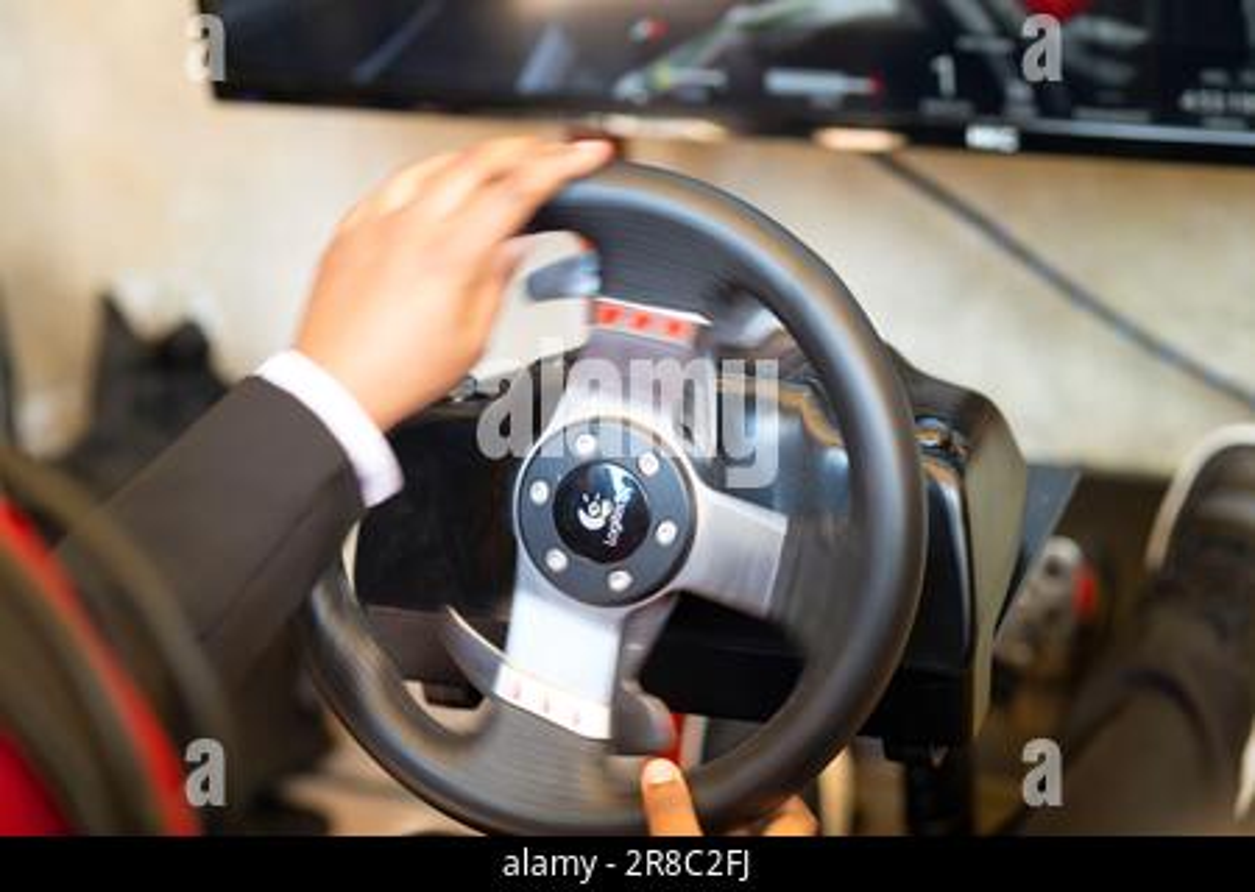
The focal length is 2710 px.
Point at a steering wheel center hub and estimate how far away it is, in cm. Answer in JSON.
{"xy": [606, 511], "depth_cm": 111.9}
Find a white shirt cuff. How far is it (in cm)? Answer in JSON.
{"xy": [341, 422], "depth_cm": 109.1}
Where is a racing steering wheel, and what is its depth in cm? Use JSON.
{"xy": [662, 544], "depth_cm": 111.4}
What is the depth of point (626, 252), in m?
1.098
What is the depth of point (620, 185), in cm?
107.9
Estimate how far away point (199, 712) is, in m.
0.871
